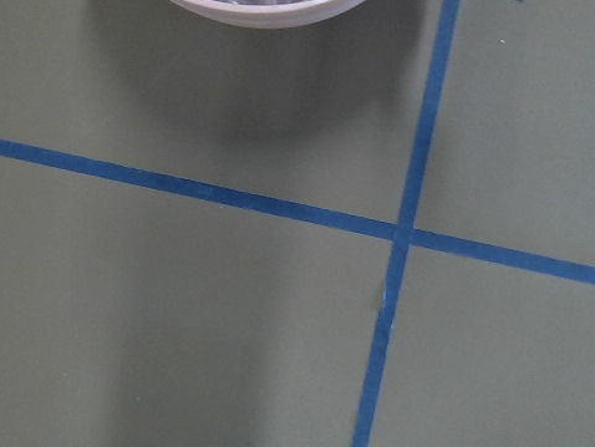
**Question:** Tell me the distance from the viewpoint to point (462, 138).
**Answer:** 344 mm

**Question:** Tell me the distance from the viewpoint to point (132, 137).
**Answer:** 347 mm

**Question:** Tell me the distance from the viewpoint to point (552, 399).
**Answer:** 340 mm

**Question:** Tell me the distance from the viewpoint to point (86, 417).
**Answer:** 345 mm

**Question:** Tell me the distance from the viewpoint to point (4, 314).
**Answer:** 347 mm

